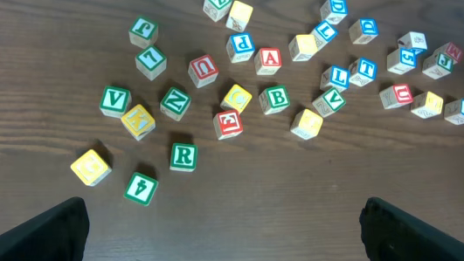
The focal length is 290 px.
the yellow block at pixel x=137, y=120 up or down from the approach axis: down
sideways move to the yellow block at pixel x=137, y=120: left by 102 millimetres
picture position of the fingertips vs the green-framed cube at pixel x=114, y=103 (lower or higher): lower
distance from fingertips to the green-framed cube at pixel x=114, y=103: 286 millimetres
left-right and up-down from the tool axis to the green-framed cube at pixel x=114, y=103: left by 131 millimetres / down by 68 millimetres
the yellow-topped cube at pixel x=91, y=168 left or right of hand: left
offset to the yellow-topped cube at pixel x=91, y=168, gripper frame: left by 147 millimetres / down by 124 millimetres / forward by 188 millimetres
